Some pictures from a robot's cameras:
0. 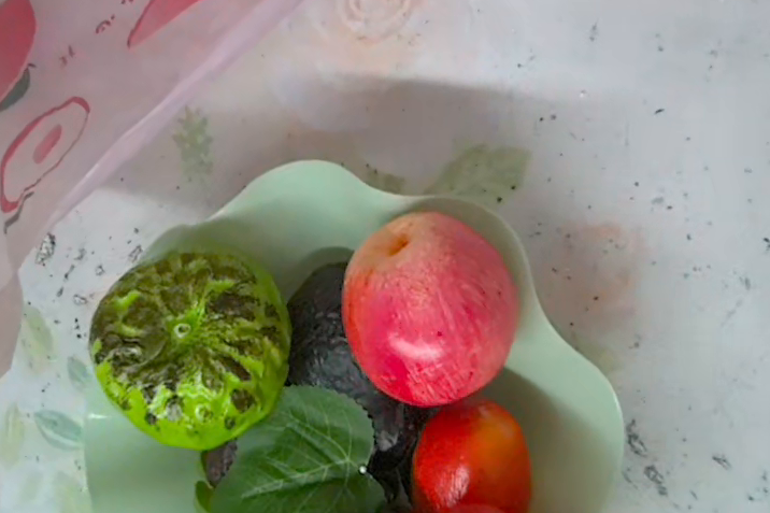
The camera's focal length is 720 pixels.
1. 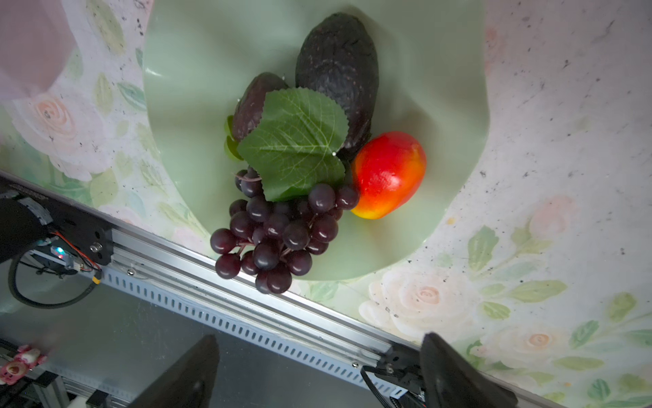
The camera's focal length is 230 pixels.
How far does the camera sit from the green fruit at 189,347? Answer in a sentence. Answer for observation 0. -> The depth is 10.2 inches.
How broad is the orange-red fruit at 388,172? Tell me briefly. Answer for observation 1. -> Approximately 1.8 inches.
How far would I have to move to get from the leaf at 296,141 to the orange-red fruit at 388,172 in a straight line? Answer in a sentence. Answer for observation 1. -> They're about 2.6 inches apart.
